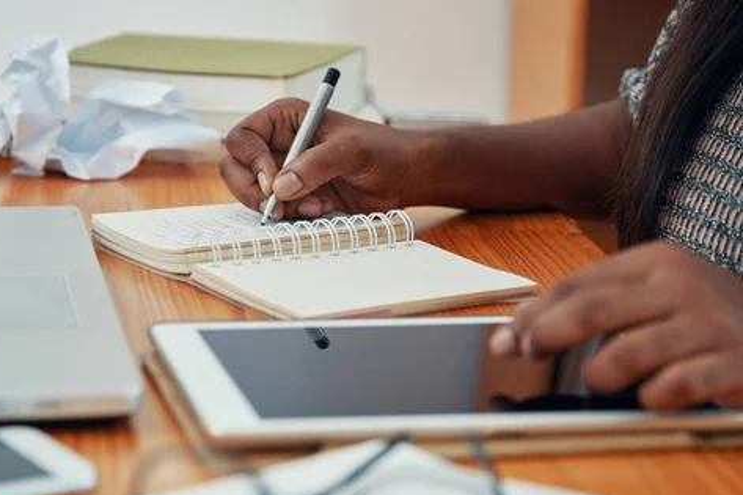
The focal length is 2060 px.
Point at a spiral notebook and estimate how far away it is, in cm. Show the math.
Pixel: (303, 261)
Edges: (93, 233), (533, 289)
Span in pixels = sqrt((533 - 93)^2 + (289 - 233)^2) = 444 px
Physical span ≈ 21.2 cm
Depth = focal length * physical span / span in pixels = 2060 * 21.2 / 444 = 98.4 cm
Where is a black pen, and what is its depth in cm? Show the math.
Pixel: (307, 129)
Edges: (263, 225), (335, 68)
Span in pixels = sqrt((335 - 263)^2 + (225 - 68)^2) = 173 px
Physical span ≈ 9.2 cm
Depth = focal length * physical span / span in pixels = 2060 * 9.2 / 173 = 109.5 cm
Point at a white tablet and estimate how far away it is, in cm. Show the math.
Pixel: (377, 379)
Edges: (170, 370), (660, 417)
Span in pixels = sqrt((660 - 170)^2 + (417 - 370)^2) = 492 px
Physical span ≈ 19.2 cm
Depth = focal length * physical span / span in pixels = 2060 * 19.2 / 492 = 80.4 cm
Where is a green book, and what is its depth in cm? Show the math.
Pixel: (208, 55)
Edges: (69, 55), (358, 49)
Span in pixels = sqrt((358 - 69)^2 + (55 - 49)^2) = 289 px
Physical span ≈ 19.1 cm
Depth = focal length * physical span / span in pixels = 2060 * 19.1 / 289 = 136.1 cm
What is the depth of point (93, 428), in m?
0.80
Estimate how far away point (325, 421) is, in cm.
76.8
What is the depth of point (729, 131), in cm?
108.6
